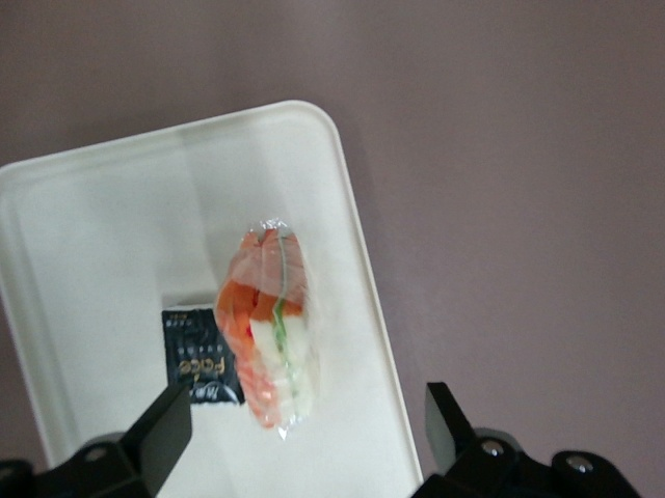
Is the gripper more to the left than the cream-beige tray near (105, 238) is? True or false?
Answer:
false
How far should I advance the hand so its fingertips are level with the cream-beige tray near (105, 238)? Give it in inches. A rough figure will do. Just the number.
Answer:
6
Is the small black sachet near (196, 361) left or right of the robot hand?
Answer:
left
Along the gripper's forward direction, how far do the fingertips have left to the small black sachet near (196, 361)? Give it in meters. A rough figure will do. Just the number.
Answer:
0.12
